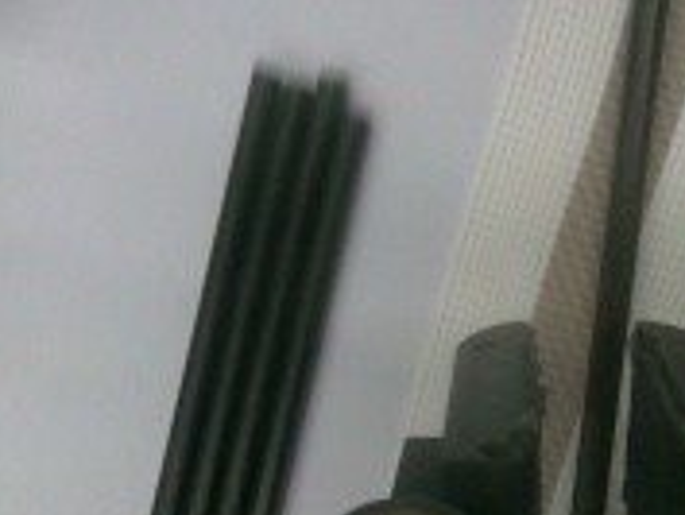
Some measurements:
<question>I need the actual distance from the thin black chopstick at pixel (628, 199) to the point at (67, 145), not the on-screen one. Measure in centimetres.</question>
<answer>8.7 centimeters</answer>
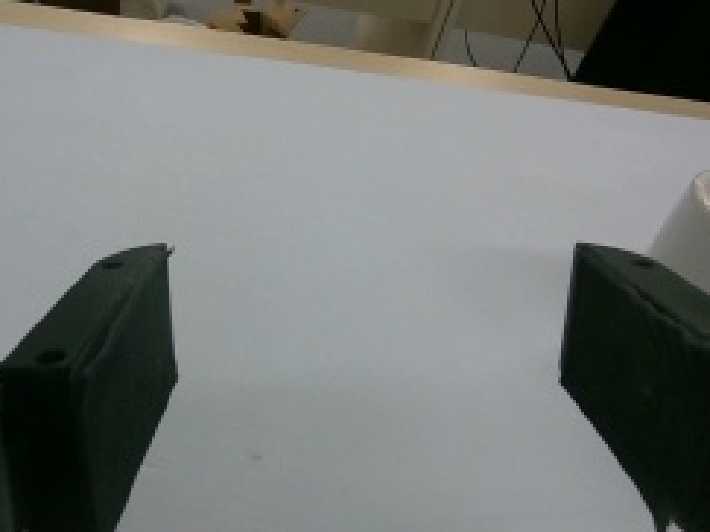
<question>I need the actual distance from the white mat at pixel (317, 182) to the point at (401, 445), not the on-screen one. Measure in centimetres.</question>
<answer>12.9 centimeters</answer>
